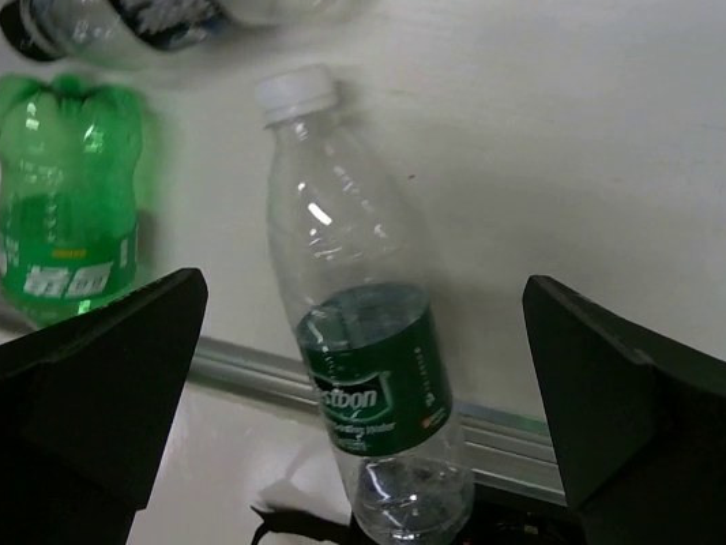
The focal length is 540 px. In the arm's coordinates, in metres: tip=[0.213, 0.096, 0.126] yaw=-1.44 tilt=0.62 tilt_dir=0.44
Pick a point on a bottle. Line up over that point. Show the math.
Bottle: at (63, 136)
Where the gripper would land: (424, 191)
Offset right in the image ~ -0.157 m
Offset up in the image ~ 0.027 m
Image right, in the arm's axes = (cos(yaw), sin(yaw)) = (cos(-1.44), sin(-1.44)) = (0.130, -0.991)
Image up, in the arm's axes = (-sin(yaw), cos(yaw)) = (0.991, 0.130)
Move = offset right * image right + offset up * image up = -0.157 * (0.130, -0.991) + 0.027 * (0.991, 0.130) = (0.006, 0.159) m
Goal = tip + move = (0.213, 0.096) + (0.006, 0.159) = (0.219, 0.255) m
Length of the move = sqrt(0.006**2 + 0.159**2) = 0.159 m
Lined up before the move (within 0.02 m)? 0.159 >= 0.02, so no
